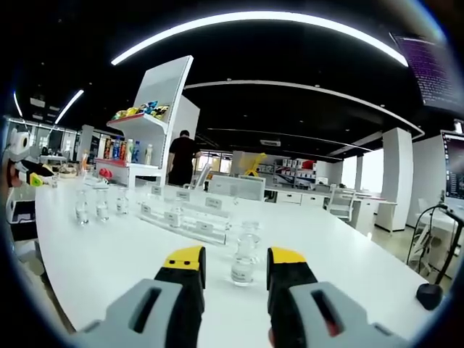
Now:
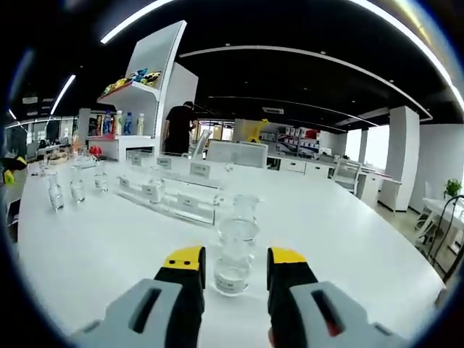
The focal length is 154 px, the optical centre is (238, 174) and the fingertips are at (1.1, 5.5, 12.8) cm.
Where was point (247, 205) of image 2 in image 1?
[252, 228]
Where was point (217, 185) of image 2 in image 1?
[227, 215]
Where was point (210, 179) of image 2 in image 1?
[222, 210]
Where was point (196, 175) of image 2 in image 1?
[211, 207]
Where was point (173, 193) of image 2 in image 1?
[192, 220]
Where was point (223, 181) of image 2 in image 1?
[232, 212]
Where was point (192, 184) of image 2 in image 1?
[207, 213]
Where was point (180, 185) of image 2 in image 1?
[197, 214]
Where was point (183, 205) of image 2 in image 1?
[200, 229]
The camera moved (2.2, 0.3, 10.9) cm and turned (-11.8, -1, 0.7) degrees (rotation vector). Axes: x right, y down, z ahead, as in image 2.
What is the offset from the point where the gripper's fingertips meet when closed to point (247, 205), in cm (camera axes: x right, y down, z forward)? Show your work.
Match in image 1: (252, 228)
Lens distortion: too large to triangulate
Estimated depth ≈ 21.0 cm
Right of the camera = (x − centre x) × depth / focal length = (247 − 238) × 21.0 / 154 = 1.2 cm
Down from the camera = (y − centre y) × depth / focal length = (205 − 174) × 21.0 / 154 = 4.2 cm
Offset = (right, down, depth) − fingertips = (1.2, 4.2, 21.0) − (1.1, 5.5, 12.8) = (0.1, -1.3, 8.2) cm
Is that point where the fingertips would close? no
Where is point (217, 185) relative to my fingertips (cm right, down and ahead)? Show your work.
Match in image 1: (227, 215)
Lens distortion: small
Corrected for the turn = (227, 215) rotated by (11.8, 1, -0.7) degrees = (230, 182)
Disparity in x = 230 − 217 = 13 px
Pixels from centre = 230 − 238 = -8 px
Depth = (focal length × move right − pixels from centre × move ahead) / disparity = (154 × 2.2 − (-8) × 10.9) / 13 = (338.8 − (-87.2)) / 13 = 426 / 13 = 32.8 cm
Right of the camera ≈ -4.5 cm
Down from the camera ≈ 2.5 cm
Offset = (right, down, depth) − fingertips = (-4.5, 2.5, 32.8) − (1.1, 5.5, 12.8) = (-5.6, -3.0, 20.0) cm
Is that point where the fingertips would close? no
